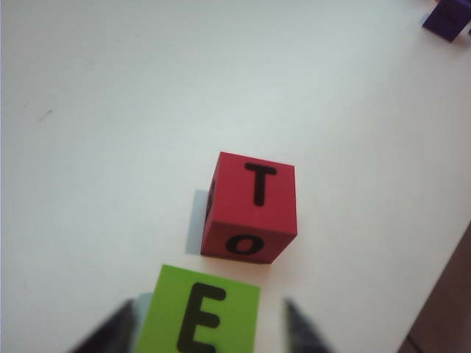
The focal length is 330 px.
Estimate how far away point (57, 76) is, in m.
0.282
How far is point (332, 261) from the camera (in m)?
0.246
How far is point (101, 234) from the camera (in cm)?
21.7
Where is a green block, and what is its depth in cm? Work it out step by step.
Location: (216, 316)
Edge pixels: (149, 308), (253, 332)
Size in the image = √((253 − 149)² + (332 − 308)²) = 107 px
Actual size ≈ 4.9 cm
Distance from the camera = focal length × actual size ÷ size in the image = 330 × 4.9 ÷ 107 = 15.1 cm
